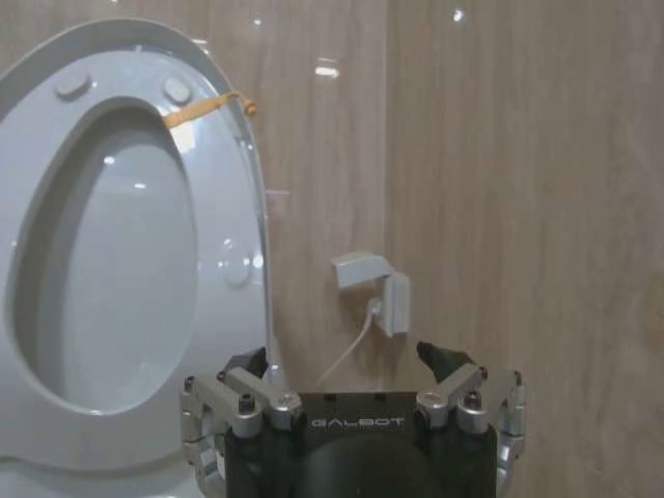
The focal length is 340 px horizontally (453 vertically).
<question>Which sits closer to the camera, point 440,33 or point 167,404, in this frame?</question>
<answer>Point 167,404</answer>
<question>Is point 298,174 less than 39 in out from the lens?</question>
<answer>Yes</answer>
<question>Which of point 274,51 or point 229,320 is the shorter distance from the camera?</question>
<answer>Point 229,320</answer>
